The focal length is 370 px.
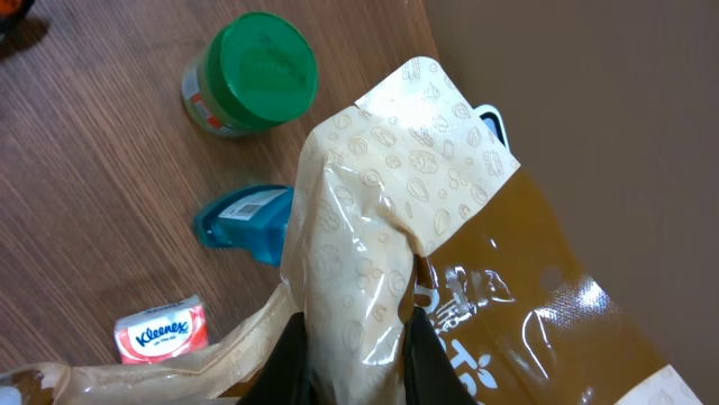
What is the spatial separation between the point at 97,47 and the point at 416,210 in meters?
0.25

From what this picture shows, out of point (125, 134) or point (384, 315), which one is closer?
point (384, 315)

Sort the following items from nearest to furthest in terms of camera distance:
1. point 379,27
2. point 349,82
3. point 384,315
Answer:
point 384,315 → point 349,82 → point 379,27

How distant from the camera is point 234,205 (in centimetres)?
24.5

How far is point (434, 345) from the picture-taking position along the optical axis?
0.07m

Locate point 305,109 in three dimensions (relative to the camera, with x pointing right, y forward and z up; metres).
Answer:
(-0.036, 0.237, 0.061)

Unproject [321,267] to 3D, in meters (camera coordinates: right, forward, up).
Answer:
(-0.009, 0.090, -0.016)

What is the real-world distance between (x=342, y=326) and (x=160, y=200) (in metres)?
0.23

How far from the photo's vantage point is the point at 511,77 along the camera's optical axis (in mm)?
437

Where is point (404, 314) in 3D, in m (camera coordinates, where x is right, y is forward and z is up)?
(0.011, 0.088, -0.027)

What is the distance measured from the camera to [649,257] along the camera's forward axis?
43.7cm

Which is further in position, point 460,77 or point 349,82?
point 460,77

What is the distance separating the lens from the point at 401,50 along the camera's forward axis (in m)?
0.42

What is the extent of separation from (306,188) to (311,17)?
290mm

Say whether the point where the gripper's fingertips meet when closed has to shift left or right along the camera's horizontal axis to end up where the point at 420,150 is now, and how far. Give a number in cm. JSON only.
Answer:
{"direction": "right", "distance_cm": 2.2}

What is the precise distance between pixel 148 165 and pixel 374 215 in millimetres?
219

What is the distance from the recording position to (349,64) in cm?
37.0

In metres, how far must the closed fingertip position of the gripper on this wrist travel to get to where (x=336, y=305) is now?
0.01

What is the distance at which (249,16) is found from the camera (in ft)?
0.69

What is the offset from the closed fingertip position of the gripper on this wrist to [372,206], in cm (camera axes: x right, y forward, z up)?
(0.4, 0.3, 3.3)

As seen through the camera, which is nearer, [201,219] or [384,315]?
[384,315]

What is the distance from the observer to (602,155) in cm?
41.5

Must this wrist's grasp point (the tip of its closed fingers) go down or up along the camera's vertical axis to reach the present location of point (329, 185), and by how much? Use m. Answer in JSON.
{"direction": "up", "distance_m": 0.039}

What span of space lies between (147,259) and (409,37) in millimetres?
359

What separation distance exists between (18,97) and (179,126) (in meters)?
0.09

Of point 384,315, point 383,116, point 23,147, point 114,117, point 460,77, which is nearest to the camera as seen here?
point 384,315

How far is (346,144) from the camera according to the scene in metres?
0.11
